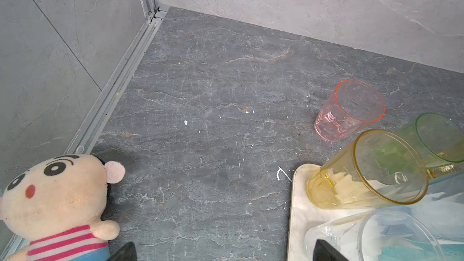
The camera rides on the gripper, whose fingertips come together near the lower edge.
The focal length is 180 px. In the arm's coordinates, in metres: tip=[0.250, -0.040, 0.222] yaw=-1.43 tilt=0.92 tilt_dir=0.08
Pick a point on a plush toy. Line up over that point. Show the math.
Plush toy: at (51, 204)
Spot straight below the gripper: (215, 249)
Error right in the picture ≈ -0.195 m
Error up in the picture ≈ 0.047 m
Picture right, in the arm's axes = (cos(yaw), sin(yaw)) = (cos(-1.43), sin(-1.43)) = (0.140, -0.990)
Picture up, in the arm's axes = (-sin(yaw), cos(yaw)) = (0.990, 0.140)
Move = error right * picture right + error up * picture up = -0.195 * (0.140, -0.990) + 0.047 * (0.990, 0.140) = (0.019, 0.200) m
Goal = tip + move = (0.250, -0.040) + (0.019, 0.200) = (0.269, 0.160) m
Length of the move = sqrt(0.019^2 + 0.200^2) = 0.201 m
Lined up to begin with (within 0.02 m)? 0.201 >= 0.02, so no
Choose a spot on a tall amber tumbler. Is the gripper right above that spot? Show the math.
Tall amber tumbler: at (386, 163)
Spot straight below the gripper: (215, 249)
Error right in the picture ≈ 0.219 m
Error up in the picture ≈ 0.092 m
Picture right, in the arm's axes = (cos(yaw), sin(yaw)) = (cos(-1.43), sin(-1.43)) = (0.140, -0.990)
Picture up, in the arm's axes = (-sin(yaw), cos(yaw)) = (0.990, 0.140)
Move = error right * picture right + error up * picture up = 0.219 * (0.140, -0.990) + 0.092 * (0.990, 0.140) = (0.122, -0.204) m
Goal = tip + move = (0.250, -0.040) + (0.122, -0.204) = (0.372, -0.244) m
Length of the move = sqrt(0.122^2 + (-0.204)^2) = 0.238 m
Lined up (within 0.02 m)? 0.238 >= 0.02, so no
